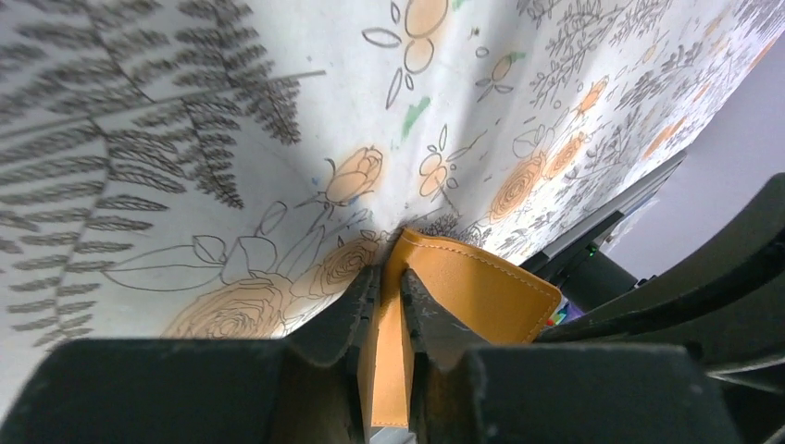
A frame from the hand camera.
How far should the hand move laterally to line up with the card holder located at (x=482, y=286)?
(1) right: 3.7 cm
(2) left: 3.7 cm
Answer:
1
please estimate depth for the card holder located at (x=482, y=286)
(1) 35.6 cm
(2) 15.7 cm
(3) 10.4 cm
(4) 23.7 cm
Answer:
2
